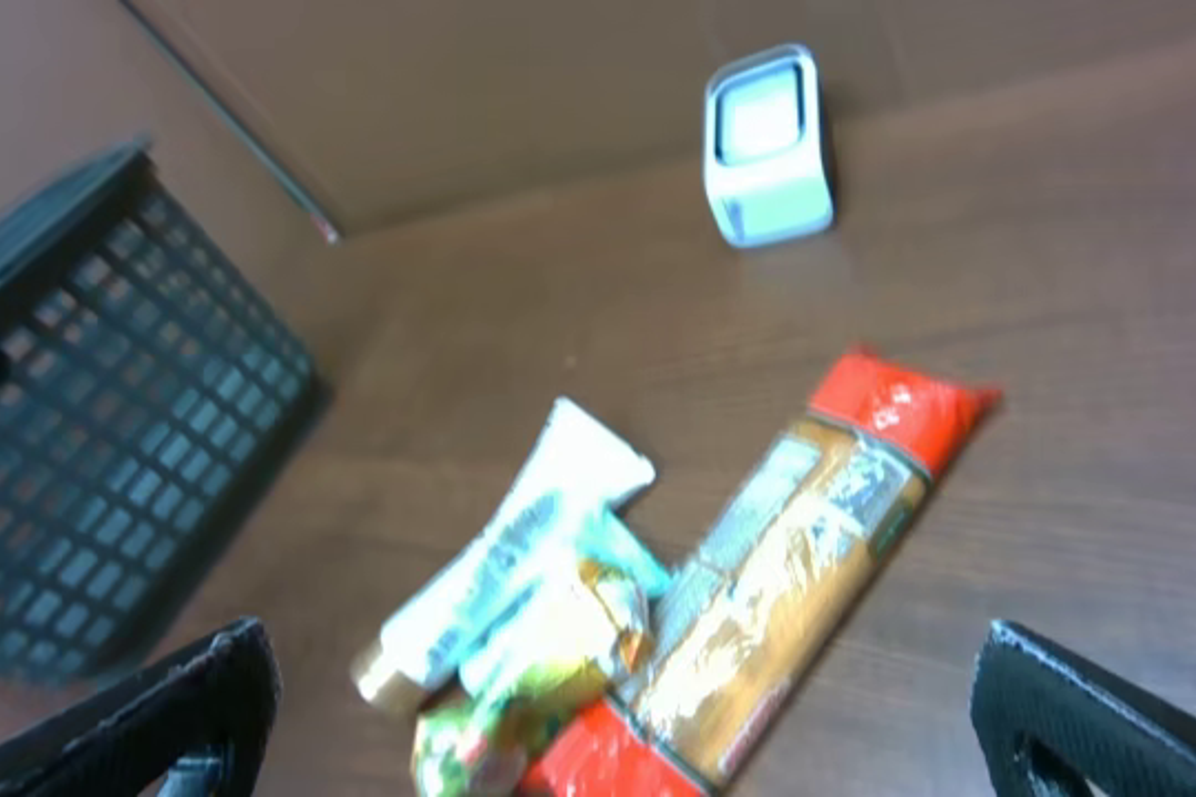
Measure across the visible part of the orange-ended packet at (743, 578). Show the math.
Actual size ~ 7.5 cm
Opposite edges: (699, 546), (824, 638)
Apparent size = sqrt((824 - 699)**2 + (638 - 546)**2) = 155 px
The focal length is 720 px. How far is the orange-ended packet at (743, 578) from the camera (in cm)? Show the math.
Distance = focal length * actual size / apparent size = 720 * 7.5 / 155 = 34.8 cm
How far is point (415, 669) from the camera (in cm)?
40.9
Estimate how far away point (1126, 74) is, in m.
0.50
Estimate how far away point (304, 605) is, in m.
0.55
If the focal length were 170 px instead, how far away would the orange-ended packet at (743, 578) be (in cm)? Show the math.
Distance = focal length * actual size / apparent size = 170 * 7.5 / 155 = 8.2 cm
